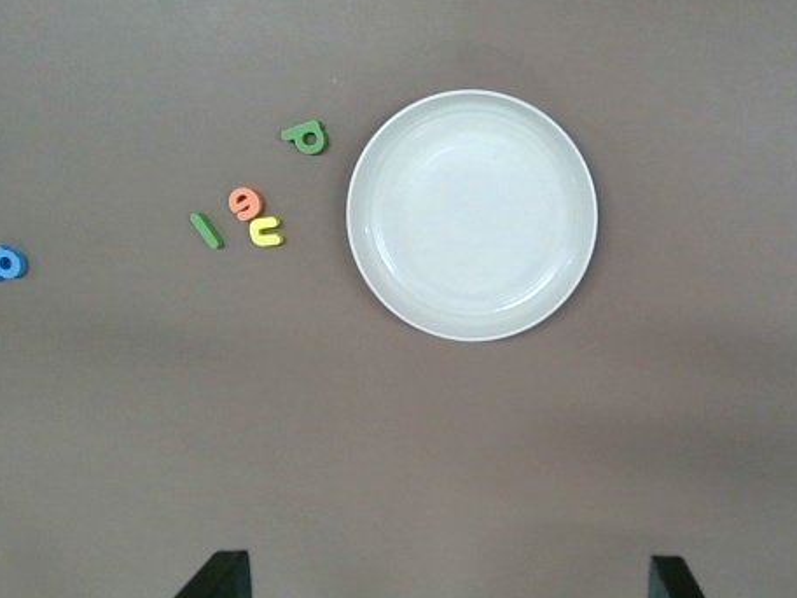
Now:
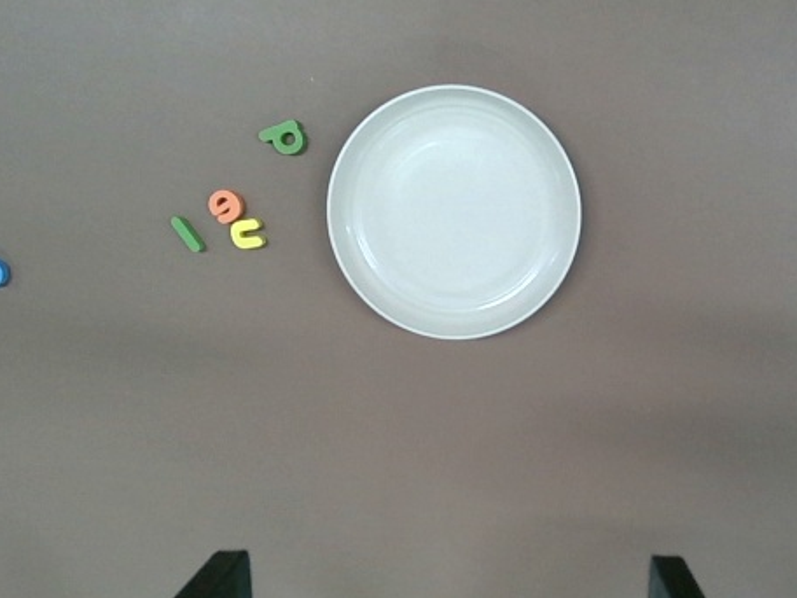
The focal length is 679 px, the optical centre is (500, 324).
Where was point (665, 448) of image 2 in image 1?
[672, 454]
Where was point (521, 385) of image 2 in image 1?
[532, 388]
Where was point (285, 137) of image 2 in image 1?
[307, 136]
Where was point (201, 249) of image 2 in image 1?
[220, 245]
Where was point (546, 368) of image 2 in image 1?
[557, 371]
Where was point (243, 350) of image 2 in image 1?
[257, 347]
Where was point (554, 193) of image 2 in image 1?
[571, 199]
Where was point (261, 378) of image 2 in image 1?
[274, 375]
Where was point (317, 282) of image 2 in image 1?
[333, 281]
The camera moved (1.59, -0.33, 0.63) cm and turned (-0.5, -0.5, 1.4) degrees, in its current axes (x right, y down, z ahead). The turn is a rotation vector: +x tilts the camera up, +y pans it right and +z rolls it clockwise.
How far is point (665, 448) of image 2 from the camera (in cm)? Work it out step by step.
Same point in image 1: (672, 454)
Lens distortion: small
With the camera's turn undone = (672, 454) rotated by (0.5, 0.5, -1.4) degrees = (681, 444)
Disparity in x = 681 - 665 = 16 px
Pixels from centre = 681 - 500 = 181 px
Depth = (focal length × move right - pixels from centre × move ahead) / disparity = (679 × 1.59 - 181 × 0.63) / 16 = (1079.61 - 114.03) / 16 = 965.58 / 16 = 60.3 cm
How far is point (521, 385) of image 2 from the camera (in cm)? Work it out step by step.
Same point in image 1: (532, 388)
Lens distortion: small
With the camera's turn undone = (532, 388) rotated by (0.5, 0.5, -1.4) degrees = (539, 381)
Disparity in x = 539 - 521 = 18 px
Pixels from centre = 539 - 500 = 39 px
Depth = (focal length × move right - pixels from centre × move ahead) / disparity = (679 × 1.59 - 39 × 0.63) / 18 = (1079.61 - 24.57) / 18 = 1055.04 / 18 = 58.6 cm
